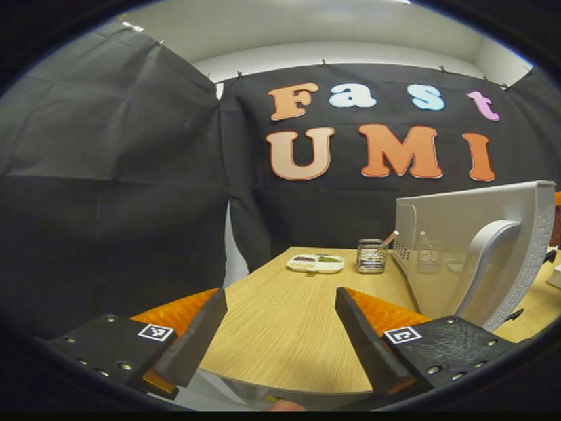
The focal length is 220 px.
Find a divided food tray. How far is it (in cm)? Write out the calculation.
Pixel: (316, 263)
Endpoints: (287, 262), (343, 264)
Apparent size = sqrt((343 - 287)^2 + (264 - 262)^2) = 56 px
Actual size: about 16.7 cm
Distance from the camera = focal length * actual size / apparent size = 220 * 16.7 / 56 = 65.6 cm
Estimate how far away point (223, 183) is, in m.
1.149
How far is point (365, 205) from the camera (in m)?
0.914
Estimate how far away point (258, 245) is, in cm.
113.8
